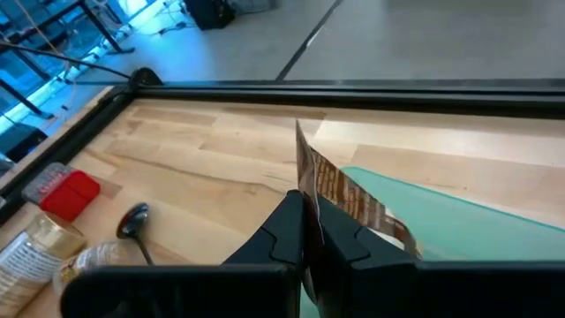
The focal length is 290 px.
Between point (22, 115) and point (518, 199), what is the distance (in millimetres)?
4669

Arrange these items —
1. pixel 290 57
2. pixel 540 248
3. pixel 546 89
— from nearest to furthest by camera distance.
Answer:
1. pixel 540 248
2. pixel 546 89
3. pixel 290 57

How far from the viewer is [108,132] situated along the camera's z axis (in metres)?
0.550

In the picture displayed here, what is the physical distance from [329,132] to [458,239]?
0.171 m

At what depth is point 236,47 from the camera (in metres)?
2.822

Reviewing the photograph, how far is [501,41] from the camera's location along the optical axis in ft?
5.123

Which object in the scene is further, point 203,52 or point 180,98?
point 203,52

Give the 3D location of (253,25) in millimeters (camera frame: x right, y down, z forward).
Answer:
(-291, -1400, 3048)

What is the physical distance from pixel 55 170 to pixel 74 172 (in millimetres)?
53

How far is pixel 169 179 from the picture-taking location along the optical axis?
0.382 m

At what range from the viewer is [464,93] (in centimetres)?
27.8

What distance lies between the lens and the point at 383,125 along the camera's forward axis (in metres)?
0.311

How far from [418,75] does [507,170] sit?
5.206ft

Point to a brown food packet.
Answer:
(343, 199)

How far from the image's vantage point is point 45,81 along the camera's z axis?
11.732 feet

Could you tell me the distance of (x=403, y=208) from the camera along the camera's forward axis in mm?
240

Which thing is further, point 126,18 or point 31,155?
point 126,18

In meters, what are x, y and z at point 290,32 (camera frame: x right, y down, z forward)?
(0.088, -1.130, 2.601)
